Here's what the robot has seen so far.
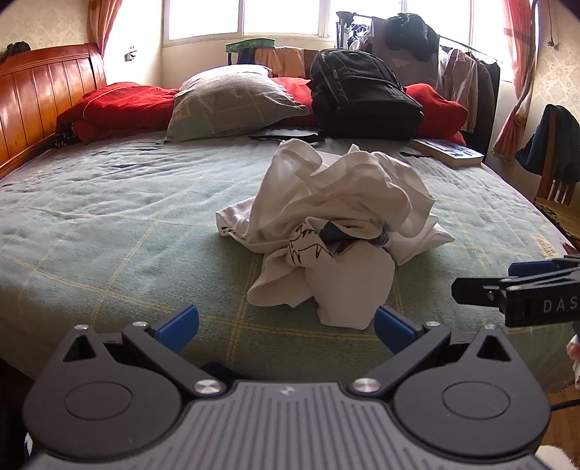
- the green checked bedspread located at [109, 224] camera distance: 0.349 m.
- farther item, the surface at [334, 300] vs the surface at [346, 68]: The surface at [346, 68].
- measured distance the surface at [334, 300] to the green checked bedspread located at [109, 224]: 0.344 m.
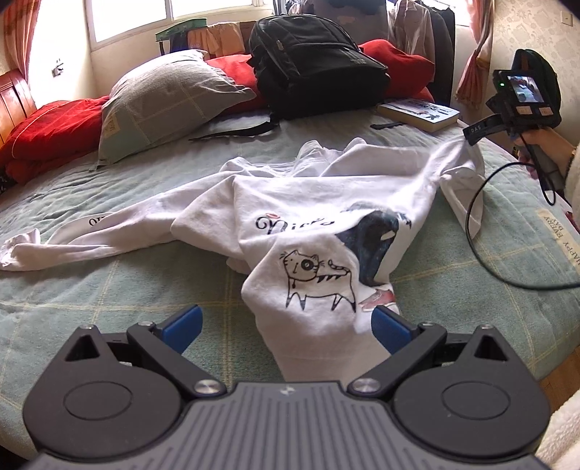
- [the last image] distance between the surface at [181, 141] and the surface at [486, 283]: 0.684 m.
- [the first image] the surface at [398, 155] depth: 0.666 m.
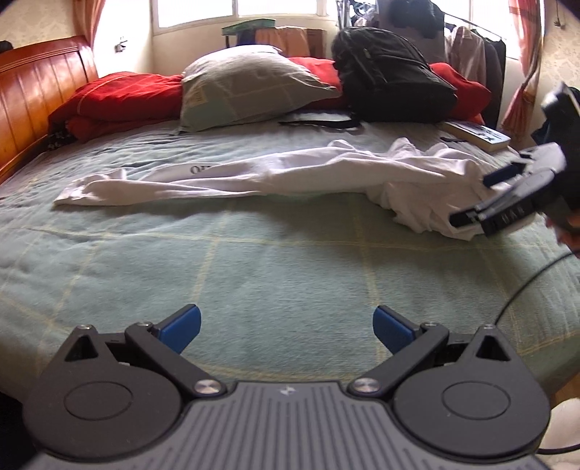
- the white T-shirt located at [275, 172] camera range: 0.353 m.
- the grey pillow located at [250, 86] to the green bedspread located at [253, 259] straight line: 0.593 m.
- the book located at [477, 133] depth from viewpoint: 0.648 m.
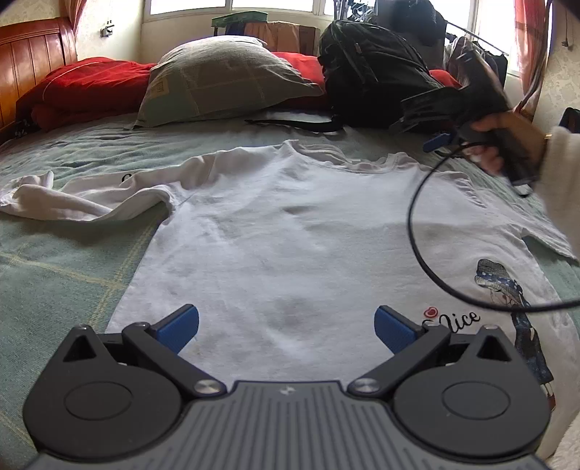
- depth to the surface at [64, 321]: 0.147 m.
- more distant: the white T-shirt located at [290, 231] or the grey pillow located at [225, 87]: The grey pillow.
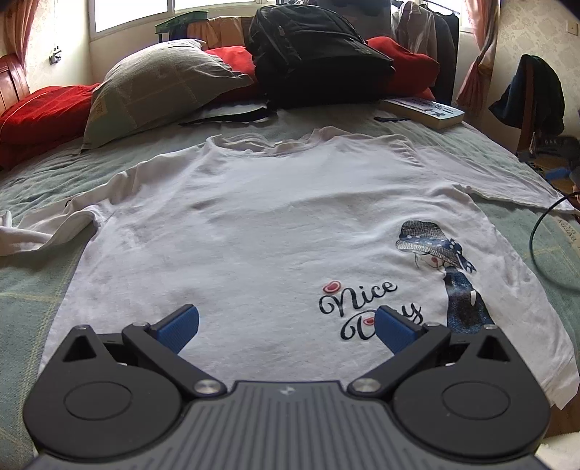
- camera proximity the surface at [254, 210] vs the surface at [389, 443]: The surface at [389, 443].
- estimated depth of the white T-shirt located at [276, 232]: 0.248 m.
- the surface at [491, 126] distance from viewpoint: 1.345 m.
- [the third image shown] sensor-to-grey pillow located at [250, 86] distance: 0.647 m.
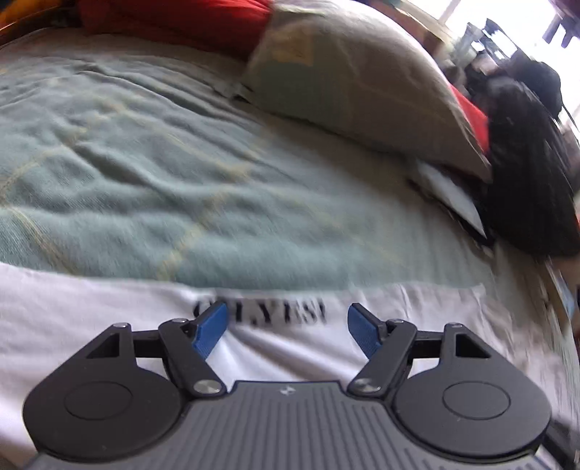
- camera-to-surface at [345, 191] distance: 0.275 m.
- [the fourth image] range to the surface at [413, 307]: 0.195 m.
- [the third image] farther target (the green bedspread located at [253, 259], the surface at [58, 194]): The surface at [58, 194].
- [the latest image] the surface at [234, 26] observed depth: 0.371 m.
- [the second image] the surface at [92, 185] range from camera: 0.486 m.
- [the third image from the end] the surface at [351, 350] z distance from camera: 0.163 m.
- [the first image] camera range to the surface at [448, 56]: 1.456 m.
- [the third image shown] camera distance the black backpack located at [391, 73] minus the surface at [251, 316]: 0.360 m.
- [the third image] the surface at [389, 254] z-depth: 0.271 m.
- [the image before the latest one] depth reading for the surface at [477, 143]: 0.526 m.
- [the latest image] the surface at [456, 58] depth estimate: 1.177 m.
